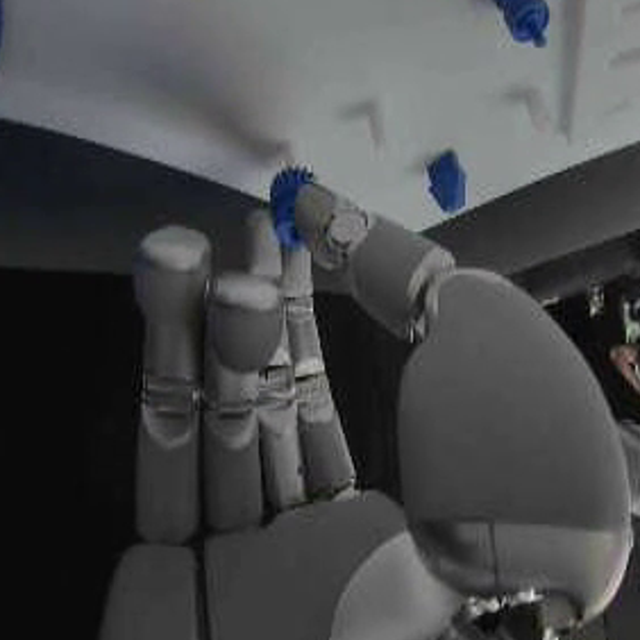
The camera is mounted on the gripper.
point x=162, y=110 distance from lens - 9 cm.
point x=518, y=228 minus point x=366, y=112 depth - 18 cm.
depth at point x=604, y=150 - 14 cm.
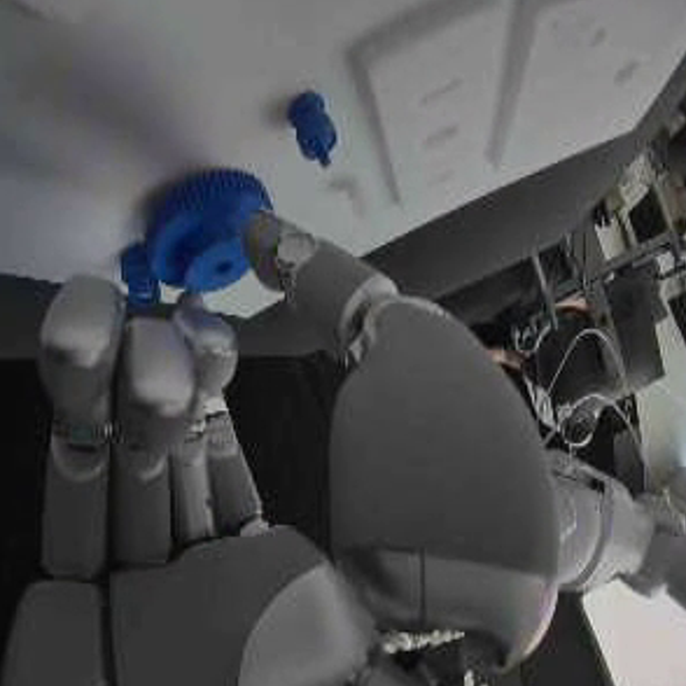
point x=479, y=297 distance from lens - 125 cm.
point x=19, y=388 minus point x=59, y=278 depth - 20 cm.
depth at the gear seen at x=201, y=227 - 11 cm.
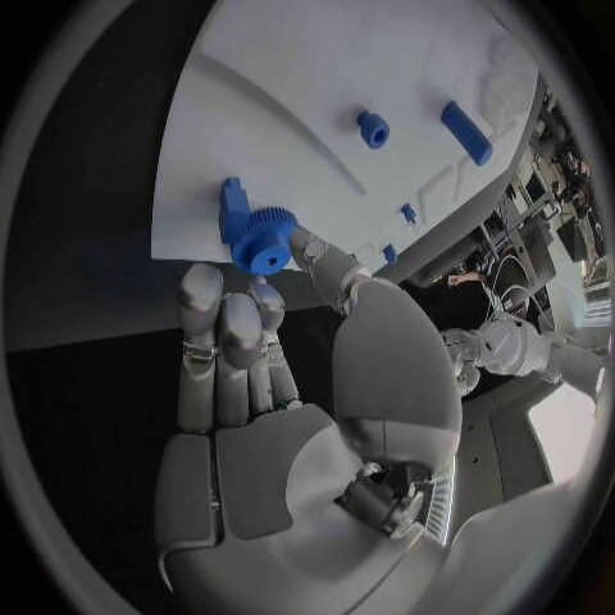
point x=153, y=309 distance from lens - 16 cm.
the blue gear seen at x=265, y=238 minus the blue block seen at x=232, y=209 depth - 5 cm.
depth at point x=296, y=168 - 9 cm.
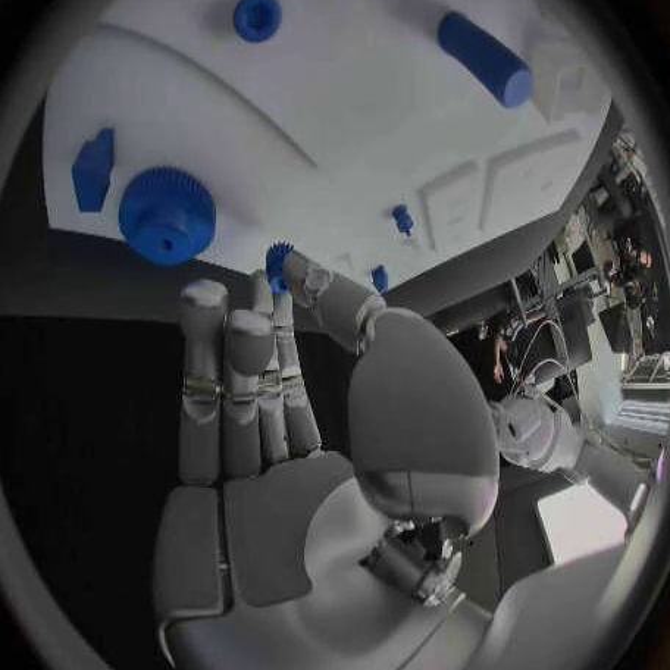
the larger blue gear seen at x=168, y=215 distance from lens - 7 cm.
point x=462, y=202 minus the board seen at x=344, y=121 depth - 7 cm.
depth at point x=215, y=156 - 7 cm.
